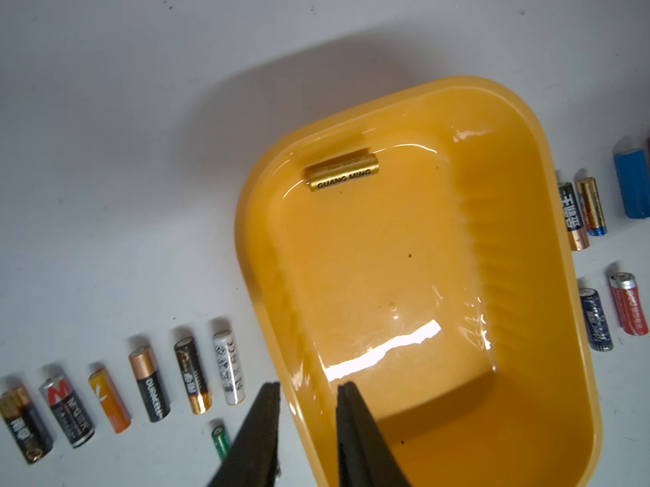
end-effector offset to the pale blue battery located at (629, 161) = Right: 23.9 centimetres, up: 4.5 centimetres, forward: 14.4 centimetres
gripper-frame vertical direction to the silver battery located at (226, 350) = Down
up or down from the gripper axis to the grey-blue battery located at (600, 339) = Down
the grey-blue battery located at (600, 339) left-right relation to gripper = Right
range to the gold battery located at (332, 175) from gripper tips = 12.4 centimetres
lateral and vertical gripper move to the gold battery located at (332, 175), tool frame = Right: 1.4 centimetres, up: 4.2 centimetres
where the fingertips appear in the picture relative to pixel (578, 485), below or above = Above
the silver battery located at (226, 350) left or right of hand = Left
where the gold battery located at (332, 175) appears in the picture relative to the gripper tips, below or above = Above
